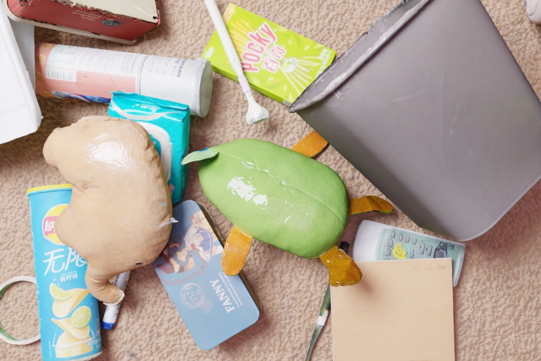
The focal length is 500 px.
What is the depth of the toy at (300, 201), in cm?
60.0
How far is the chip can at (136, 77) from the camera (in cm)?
62.8
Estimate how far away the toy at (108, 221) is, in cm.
55.5
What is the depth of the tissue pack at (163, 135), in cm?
60.5
